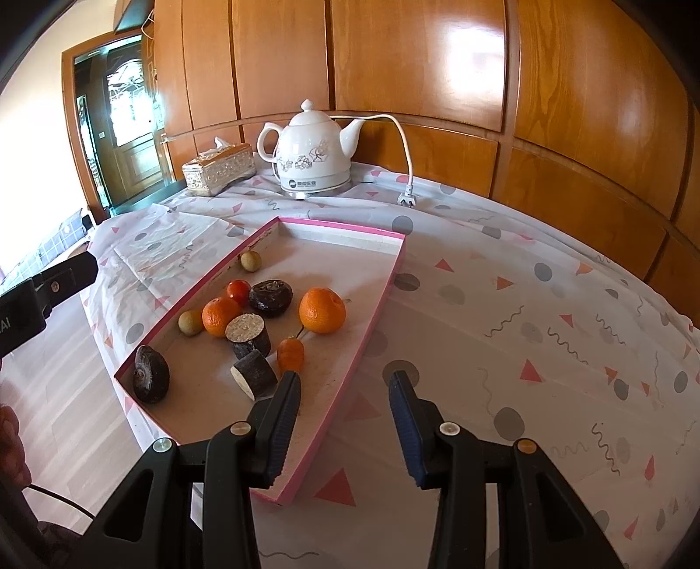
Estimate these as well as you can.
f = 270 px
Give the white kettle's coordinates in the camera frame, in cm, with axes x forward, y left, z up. (43.5, 5.6, 27.1)
